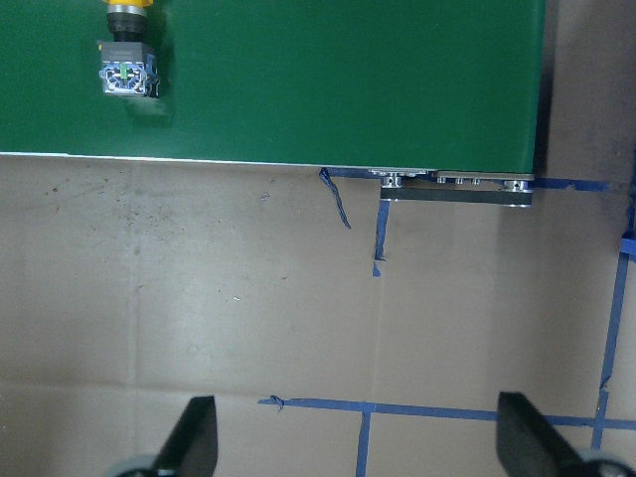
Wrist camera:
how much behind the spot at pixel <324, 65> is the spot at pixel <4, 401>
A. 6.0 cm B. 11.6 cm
B. 11.6 cm

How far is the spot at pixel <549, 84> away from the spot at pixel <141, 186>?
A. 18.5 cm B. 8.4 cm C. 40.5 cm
C. 40.5 cm

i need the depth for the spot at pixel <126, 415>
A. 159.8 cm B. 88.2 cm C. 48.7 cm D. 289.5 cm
C. 48.7 cm

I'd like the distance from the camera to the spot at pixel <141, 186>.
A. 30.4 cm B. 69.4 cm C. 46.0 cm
C. 46.0 cm

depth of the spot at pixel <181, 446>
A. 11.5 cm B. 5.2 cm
A. 11.5 cm

